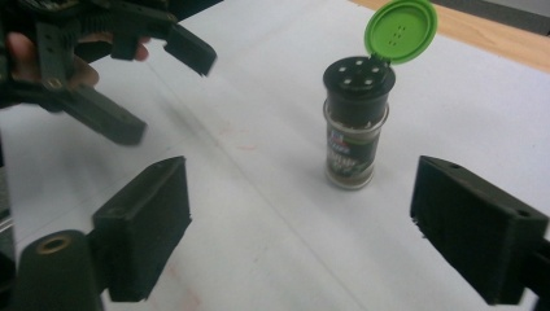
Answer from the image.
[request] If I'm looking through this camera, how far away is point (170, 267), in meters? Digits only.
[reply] 0.220
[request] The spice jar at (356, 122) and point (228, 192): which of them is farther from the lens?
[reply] point (228, 192)
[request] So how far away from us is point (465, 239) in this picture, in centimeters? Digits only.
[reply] 7.6
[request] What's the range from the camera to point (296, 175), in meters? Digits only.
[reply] 0.254
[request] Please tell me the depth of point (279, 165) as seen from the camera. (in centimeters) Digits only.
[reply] 26.3
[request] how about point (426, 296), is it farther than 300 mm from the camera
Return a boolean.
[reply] False
